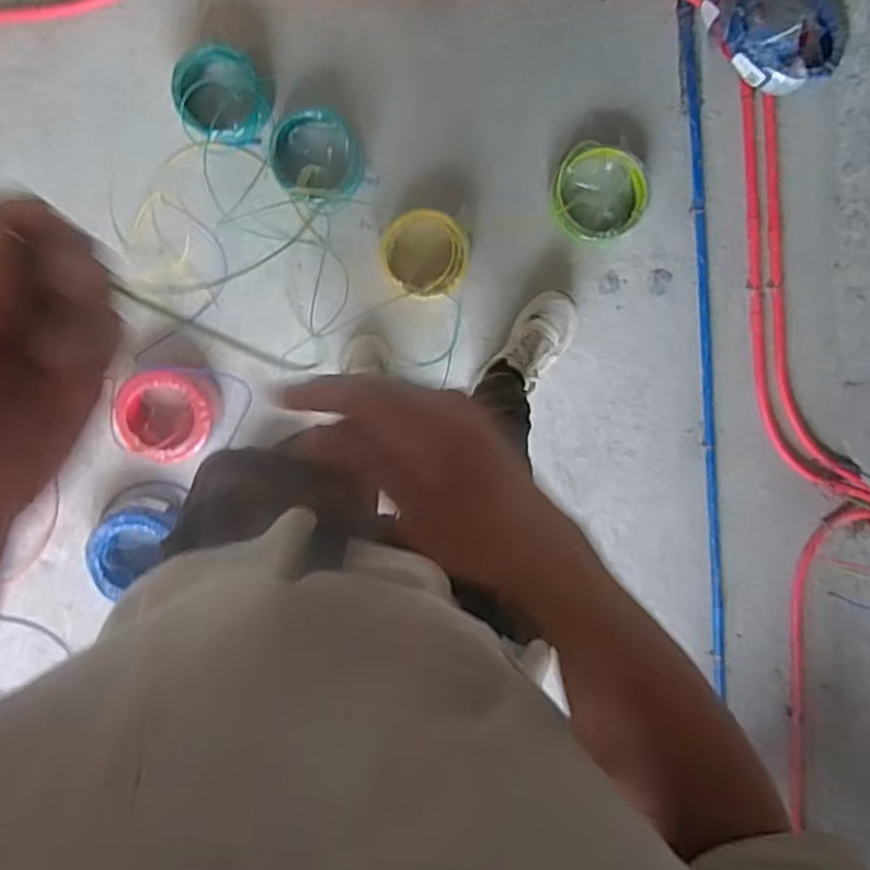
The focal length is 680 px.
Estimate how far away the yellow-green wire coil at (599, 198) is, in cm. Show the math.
Edge pixels: (597, 142), (597, 242)
Real size ≈ 19.6 cm
Size in the image = 242 - 142 = 100 px
Depth = focal length · real size / size in the image = 680 · 19.6 / 100 = 133.3 cm
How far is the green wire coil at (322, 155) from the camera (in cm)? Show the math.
Edge pixels: (268, 155), (365, 155)
Real size ≈ 18.7 cm
Size in the image = 365 - 268 = 97 px
Depth = focal length · real size / size in the image = 680 · 18.7 / 97 = 131.1 cm
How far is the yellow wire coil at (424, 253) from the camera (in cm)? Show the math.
Edge pixels: (424, 208), (424, 298)
Real size ≈ 17.7 cm
Size in the image = 298 - 208 = 90 px
Depth = focal length · real size / size in the image = 680 · 17.7 / 90 = 133.7 cm
